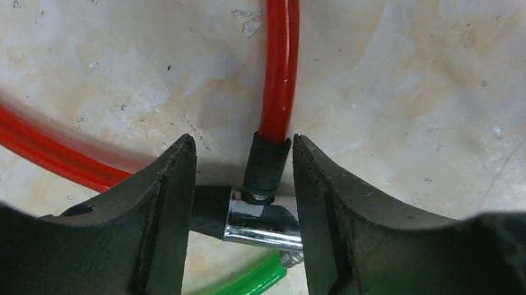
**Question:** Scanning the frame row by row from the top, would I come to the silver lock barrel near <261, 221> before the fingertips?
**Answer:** No

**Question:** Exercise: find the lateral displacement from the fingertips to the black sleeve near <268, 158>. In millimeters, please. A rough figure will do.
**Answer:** 10 mm right

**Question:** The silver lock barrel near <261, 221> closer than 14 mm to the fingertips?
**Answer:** No

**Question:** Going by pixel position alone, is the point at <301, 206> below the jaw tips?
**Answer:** Yes

